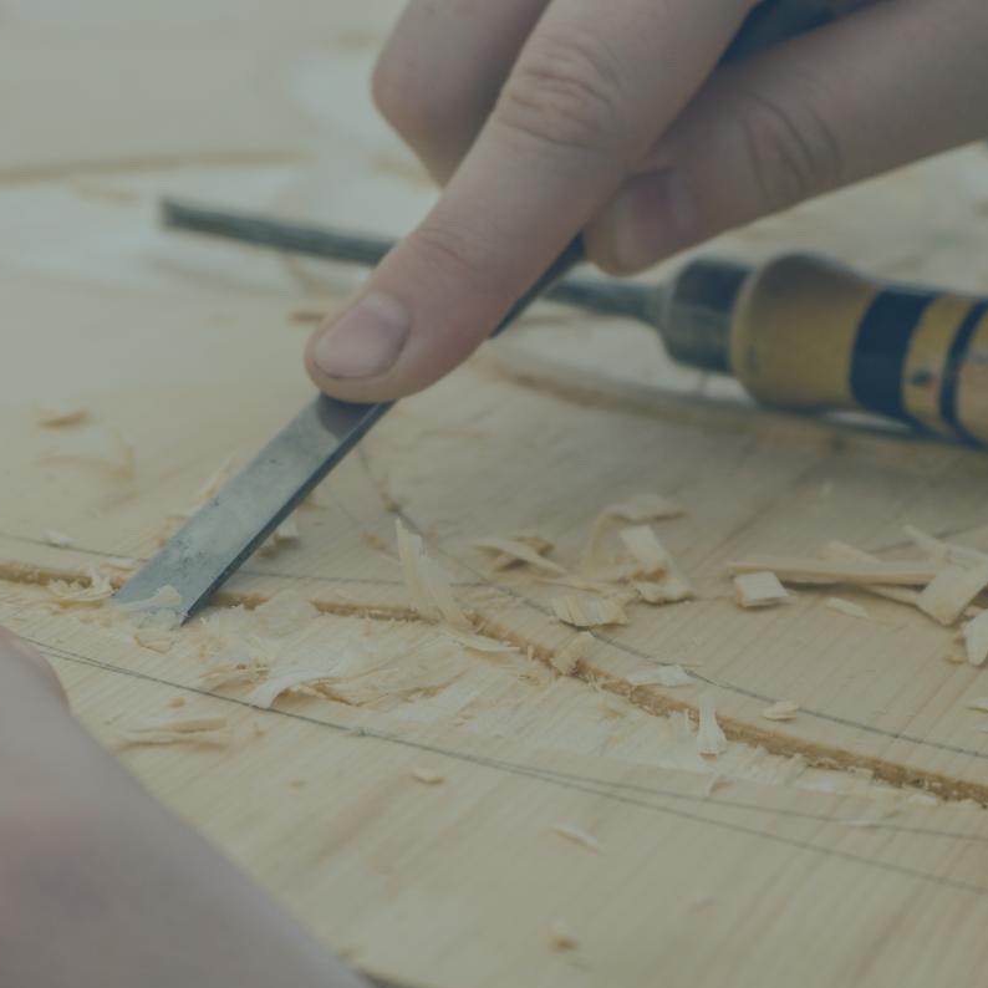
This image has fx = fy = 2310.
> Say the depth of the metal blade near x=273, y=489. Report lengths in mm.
362 mm
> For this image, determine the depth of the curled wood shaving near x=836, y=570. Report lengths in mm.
361 mm
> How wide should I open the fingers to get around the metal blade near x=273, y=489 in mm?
10 mm
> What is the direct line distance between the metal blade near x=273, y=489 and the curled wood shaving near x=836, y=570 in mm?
89 mm
